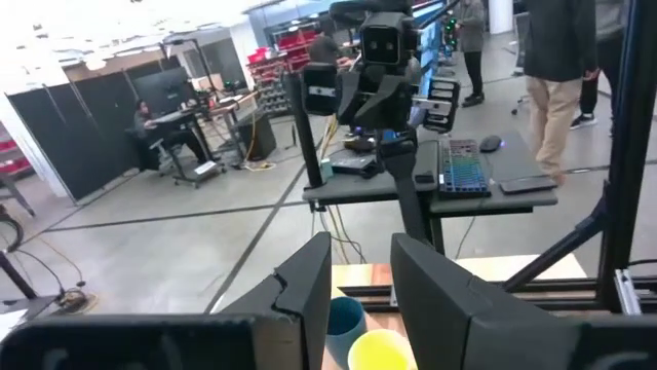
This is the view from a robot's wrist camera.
Operator: Give the 3D distance separating point (248, 131) and point (72, 21).
Robot: Estimated: 2.50 meters.
Operator: Give the 3D distance separating point (33, 194) and point (23, 110).
Robot: Estimated: 1.42 meters.
Operator: Give the 3D distance separating point (383, 197) and point (526, 246).
Robot: Estimated: 1.38 meters.
Operator: What's the depth to point (526, 246)?
Robot: I'd estimate 1.98 meters.
Operator: Tell me the distance between the camera and point (23, 110).
Robot: That's 4.08 meters.
Operator: Of point (174, 271) and point (383, 197), which sits deeper in the scene?
Robot: The farther one is point (174, 271).
